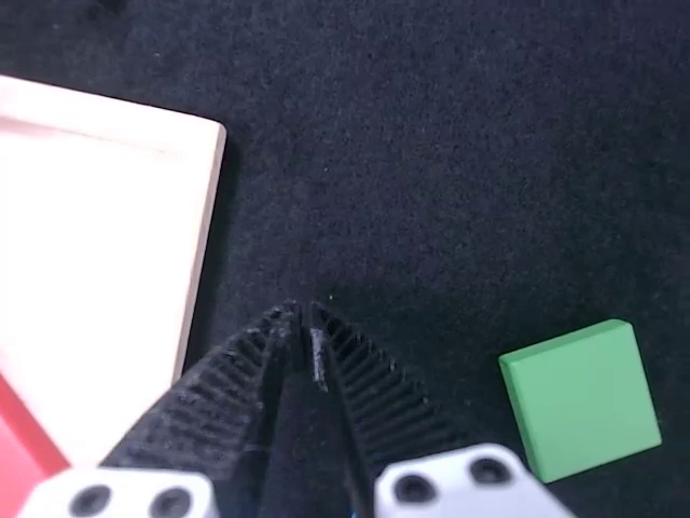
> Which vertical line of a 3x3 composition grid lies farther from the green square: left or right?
left
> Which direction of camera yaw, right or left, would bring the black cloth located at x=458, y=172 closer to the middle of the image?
right
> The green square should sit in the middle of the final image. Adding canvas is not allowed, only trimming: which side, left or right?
left
